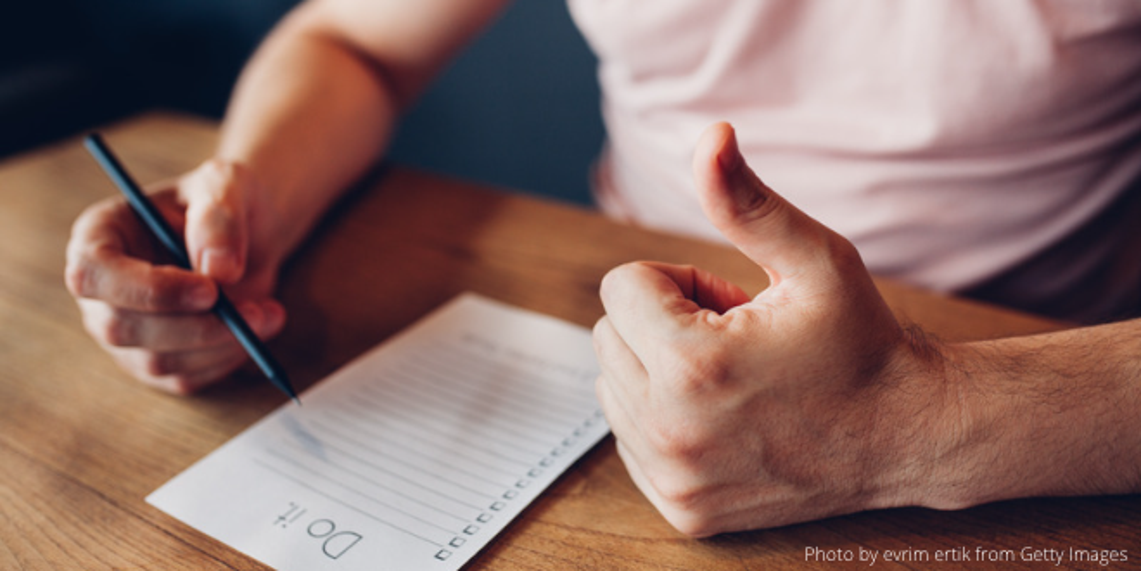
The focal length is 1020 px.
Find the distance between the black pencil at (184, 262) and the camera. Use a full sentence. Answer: The estimated depth of the black pencil at (184, 262) from the camera is 47.2 cm.
